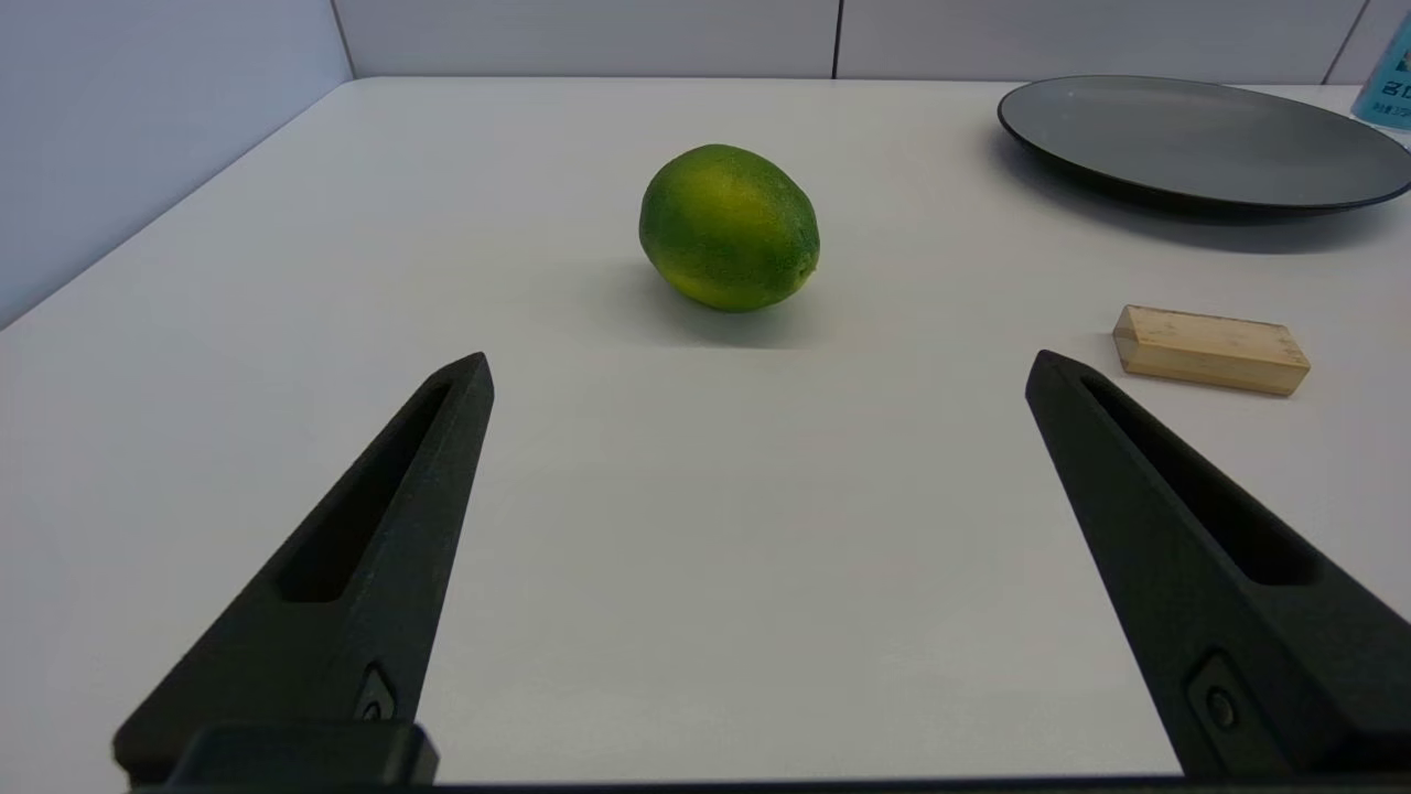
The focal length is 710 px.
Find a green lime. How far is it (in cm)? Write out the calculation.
Location: (728, 227)
Edge pixels: (665, 166), (792, 293)
Size in pixels = √((792 - 665)² + (293 - 166)²) = 180 px
True size ≈ 7.4 cm
Distance from the camera = focal length · true size / size in pixels = 710 · 7.4 / 180 = 29.2 cm
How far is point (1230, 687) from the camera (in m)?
0.074
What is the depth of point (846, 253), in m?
0.366
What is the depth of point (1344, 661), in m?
0.065
